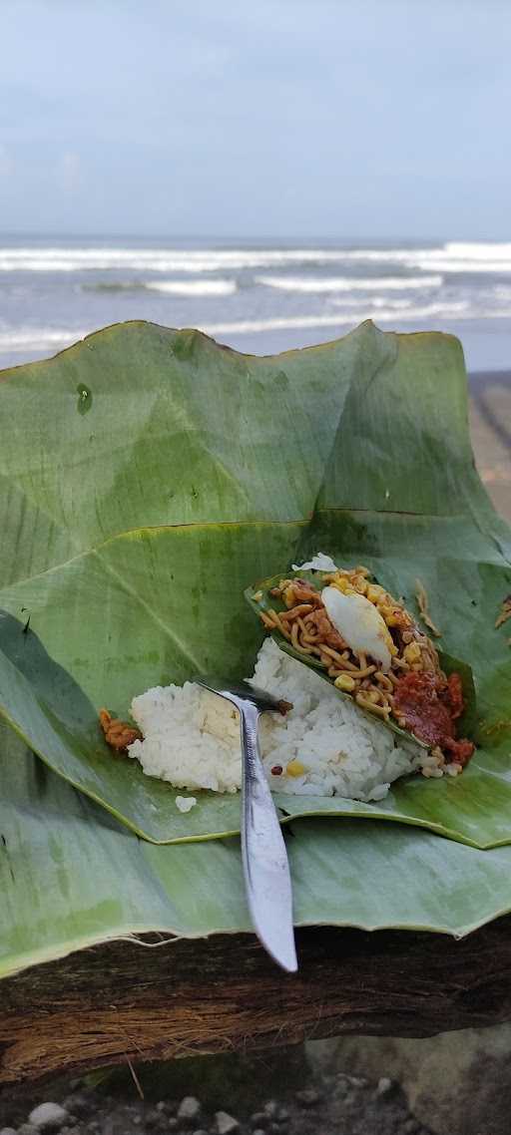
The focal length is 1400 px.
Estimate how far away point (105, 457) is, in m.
0.86
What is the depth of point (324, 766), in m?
0.75
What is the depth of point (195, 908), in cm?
60.0
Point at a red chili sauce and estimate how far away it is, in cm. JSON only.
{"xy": [433, 710], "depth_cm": 79.6}
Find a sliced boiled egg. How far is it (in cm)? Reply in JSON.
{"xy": [359, 624], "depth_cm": 79.0}
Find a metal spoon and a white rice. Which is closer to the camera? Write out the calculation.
Metal spoon: at (260, 827), depth ~ 63.7 cm
White rice: at (289, 738), depth ~ 77.2 cm
Depths: 63.7 < 77.2
Closer: metal spoon
